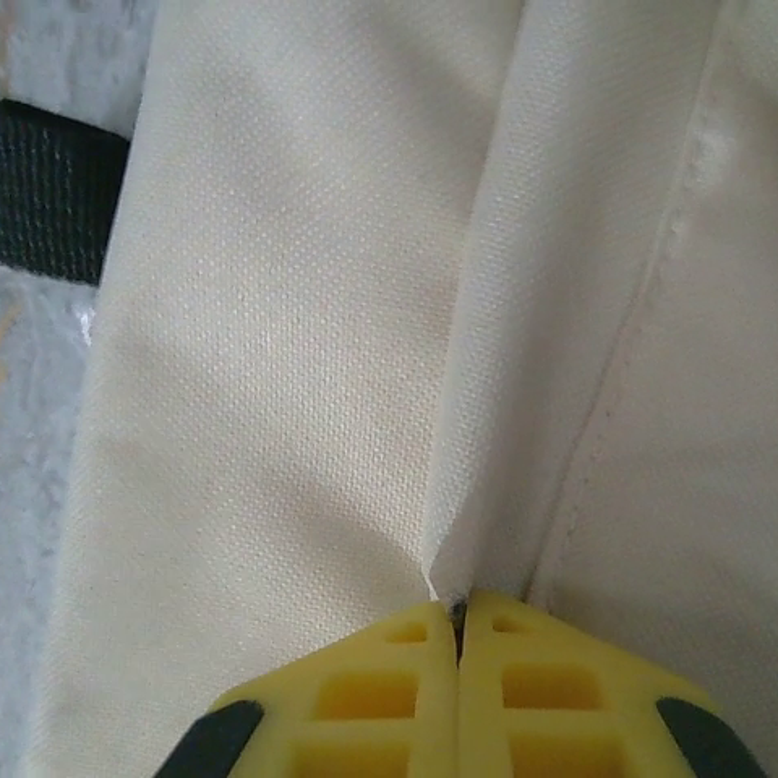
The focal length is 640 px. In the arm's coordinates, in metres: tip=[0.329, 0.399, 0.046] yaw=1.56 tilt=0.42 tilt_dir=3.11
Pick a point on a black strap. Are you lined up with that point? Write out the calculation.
Black strap: at (44, 170)
Where the gripper would land: (457, 605)
Error right in the image ~ -0.074 m
Error up in the image ~ 0.076 m
Image right, in the arm's axes = (cos(yaw), sin(yaw)) = (cos(1.56), sin(1.56)) = (0.011, 1.000)
Image up, in the arm's axes = (-sin(yaw), cos(yaw)) = (-1.000, 0.011)
Move = error right * image right + error up * image up = -0.074 * (0.011, 1.000) + 0.076 * (-1.000, 0.011) = (-0.077, -0.073) m
Target = tip + move = (0.329, 0.399) + (-0.077, -0.073) = (0.252, 0.326) m
Length of the move = sqrt((-0.077)**2 + (-0.073)**2) = 0.106 m
Lined up (within 0.02 m)? 0.106 >= 0.02, so no
